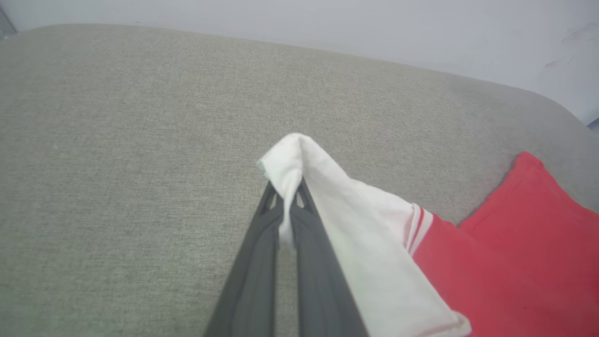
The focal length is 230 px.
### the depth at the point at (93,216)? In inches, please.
About 6 in

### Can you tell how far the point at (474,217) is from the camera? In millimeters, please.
About 218 mm

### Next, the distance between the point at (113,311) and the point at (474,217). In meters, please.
About 0.30 m

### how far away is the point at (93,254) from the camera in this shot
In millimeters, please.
About 146 mm

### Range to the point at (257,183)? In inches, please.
About 8 in

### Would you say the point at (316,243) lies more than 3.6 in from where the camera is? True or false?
False

